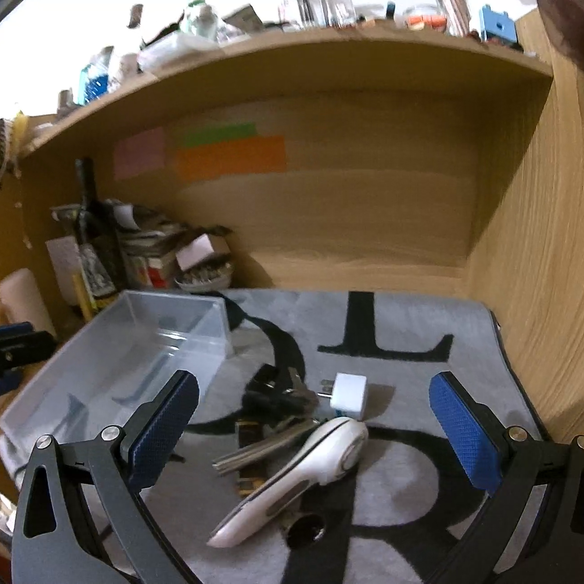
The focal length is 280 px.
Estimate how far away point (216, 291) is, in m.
0.437
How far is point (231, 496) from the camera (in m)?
0.172
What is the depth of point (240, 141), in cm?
40.3
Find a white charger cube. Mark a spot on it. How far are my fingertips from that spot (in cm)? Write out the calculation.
Where the fingertips would meet: at (316, 374), depth ≈ 12.9 cm
White charger cube: at (348, 398), depth ≈ 23.4 cm
Ahead = object depth − fingertip depth = 23.4 − 12.9 = 10.5 cm
Right of the fingertips ≈ 3.0 cm
Down from the fingertips ≈ 5.2 cm
Total distance = √(ahead² + right² + down²) = √(10.5² + 3.0² + 5.2²) = 12.1 cm
